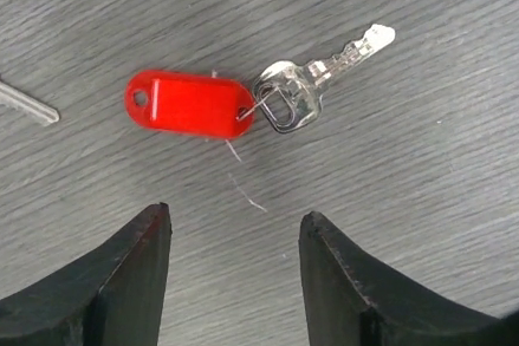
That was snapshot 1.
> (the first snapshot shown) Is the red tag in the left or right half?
left
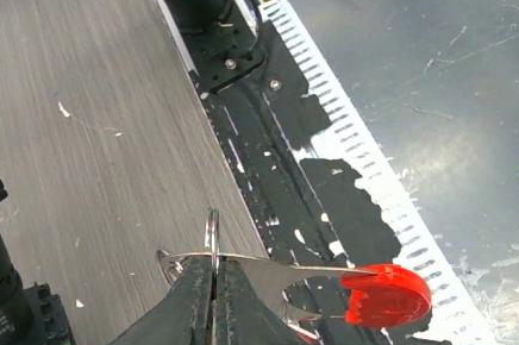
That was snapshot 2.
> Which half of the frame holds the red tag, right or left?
right
